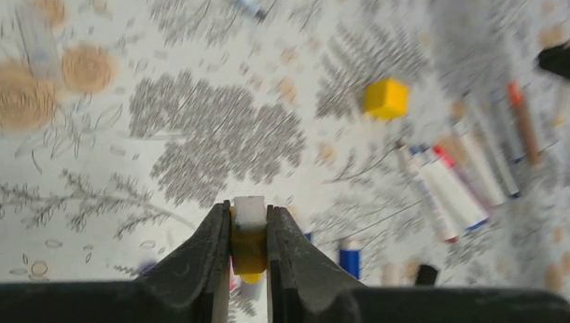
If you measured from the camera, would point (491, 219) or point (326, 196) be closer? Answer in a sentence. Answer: Between point (491, 219) and point (326, 196), the lens is nearest to point (326, 196).
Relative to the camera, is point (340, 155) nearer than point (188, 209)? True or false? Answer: False.
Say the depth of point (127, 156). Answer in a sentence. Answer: Point (127, 156) sits 23.7 centimetres from the camera.
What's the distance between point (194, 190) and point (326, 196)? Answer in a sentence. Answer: The distance from point (194, 190) to point (326, 196) is 10.8 centimetres.
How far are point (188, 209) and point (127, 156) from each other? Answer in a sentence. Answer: The Euclidean distance from point (188, 209) to point (127, 156) measures 5.1 centimetres.
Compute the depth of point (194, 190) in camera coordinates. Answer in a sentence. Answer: Point (194, 190) appears at a camera distance of 25.8 centimetres.
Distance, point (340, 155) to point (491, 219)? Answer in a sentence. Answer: The Euclidean distance from point (340, 155) to point (491, 219) measures 21.1 centimetres.
